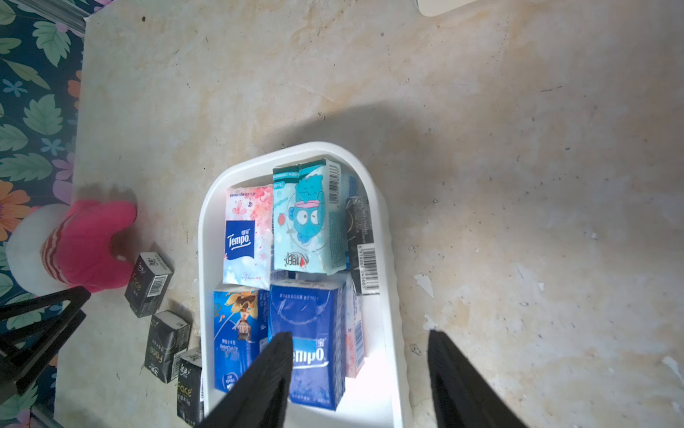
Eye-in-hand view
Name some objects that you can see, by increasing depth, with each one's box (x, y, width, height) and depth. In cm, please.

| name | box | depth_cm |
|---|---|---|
| blue tissue pack | [268, 280, 78, 131] | 15.9 |
| blue tissue pack | [273, 158, 73, 116] | 16.1 |
| blue tissue pack | [214, 287, 55, 105] | 17.9 |
| pink floral tissue pack | [223, 185, 50, 105] | 18.3 |
| white plastic bin | [198, 142, 214, 286] | 20.3 |

